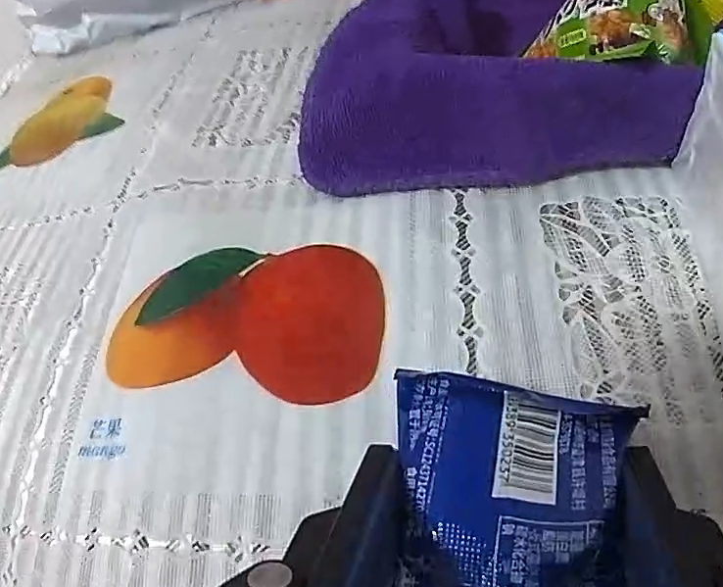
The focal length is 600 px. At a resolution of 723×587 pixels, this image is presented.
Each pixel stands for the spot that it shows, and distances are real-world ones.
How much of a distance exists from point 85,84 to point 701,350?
0.30 m

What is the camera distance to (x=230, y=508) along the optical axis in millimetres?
128

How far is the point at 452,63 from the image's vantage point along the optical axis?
0.530 ft

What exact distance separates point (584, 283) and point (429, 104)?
6.7 cm

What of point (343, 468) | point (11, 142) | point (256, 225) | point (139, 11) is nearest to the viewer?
point (343, 468)

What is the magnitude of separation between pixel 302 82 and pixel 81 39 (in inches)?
7.24

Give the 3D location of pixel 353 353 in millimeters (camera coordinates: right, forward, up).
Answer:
(-2, 149, -15)

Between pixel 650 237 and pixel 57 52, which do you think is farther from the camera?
pixel 57 52

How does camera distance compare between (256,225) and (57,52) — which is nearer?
(256,225)

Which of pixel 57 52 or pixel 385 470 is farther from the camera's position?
pixel 57 52

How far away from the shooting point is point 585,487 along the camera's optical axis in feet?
0.32

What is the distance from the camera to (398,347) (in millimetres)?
147

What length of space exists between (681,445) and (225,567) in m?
0.10

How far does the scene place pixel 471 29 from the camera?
20.7 centimetres

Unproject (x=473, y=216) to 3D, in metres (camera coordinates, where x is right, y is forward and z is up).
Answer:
(0.032, 0.171, 0.022)

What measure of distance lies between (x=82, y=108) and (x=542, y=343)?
245mm

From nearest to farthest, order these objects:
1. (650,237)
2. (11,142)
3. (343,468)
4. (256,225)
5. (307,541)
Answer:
(307,541)
(343,468)
(650,237)
(256,225)
(11,142)

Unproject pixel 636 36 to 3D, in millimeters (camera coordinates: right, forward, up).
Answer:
(76, 151, 76)

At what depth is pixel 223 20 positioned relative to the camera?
0.30m

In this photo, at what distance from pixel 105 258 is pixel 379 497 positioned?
139mm

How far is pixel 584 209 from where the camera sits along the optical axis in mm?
166

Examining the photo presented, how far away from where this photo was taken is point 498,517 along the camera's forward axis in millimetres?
95

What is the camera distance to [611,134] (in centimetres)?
16.0
